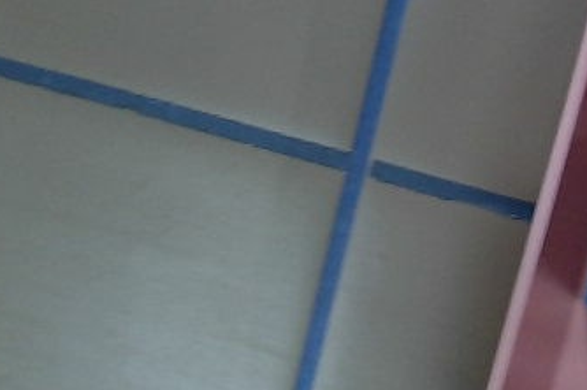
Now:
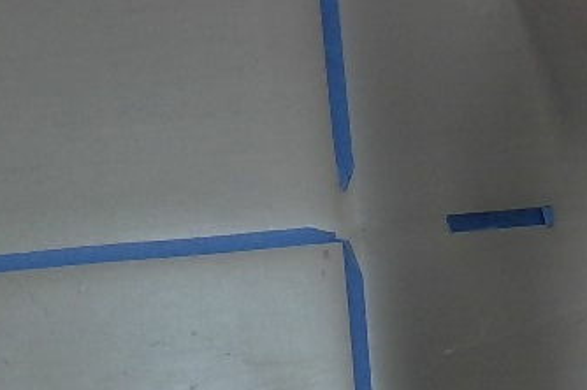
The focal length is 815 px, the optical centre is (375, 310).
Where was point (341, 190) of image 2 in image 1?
out of view
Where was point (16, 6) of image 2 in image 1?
[13, 265]
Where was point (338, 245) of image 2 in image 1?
out of view
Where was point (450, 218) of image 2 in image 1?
out of view
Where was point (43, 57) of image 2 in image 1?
[22, 320]
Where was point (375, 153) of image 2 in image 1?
out of view
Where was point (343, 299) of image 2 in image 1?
out of view
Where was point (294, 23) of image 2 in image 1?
[269, 379]
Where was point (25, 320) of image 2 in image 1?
out of view
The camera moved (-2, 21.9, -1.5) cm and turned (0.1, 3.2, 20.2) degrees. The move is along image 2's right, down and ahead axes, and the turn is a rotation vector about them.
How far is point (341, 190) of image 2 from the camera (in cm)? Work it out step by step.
Same point in image 1: out of view, so can't triangulate
Estimated depth ≈ 46.7 cm
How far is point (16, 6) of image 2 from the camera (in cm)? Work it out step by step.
Same point in image 1: (13, 265)
Lens distortion: small
Without the rotation = (13, 265) rotated by (-0.1, -3.2, -20.2) degrees = (-35, 405)
Disparity in y = 405 − 6 = 399 px
Pixels from centre = 405 − 310 = 95 px
Depth = (focal length × move down − pixels from centre × move ahead) ÷ disparity = (815 × 21.9 − 95 × (-1.5)) ÷ 399 = (17848.5 − (-142.5)) ÷ 399 = 17991 ÷ 399 = 45.1 cm
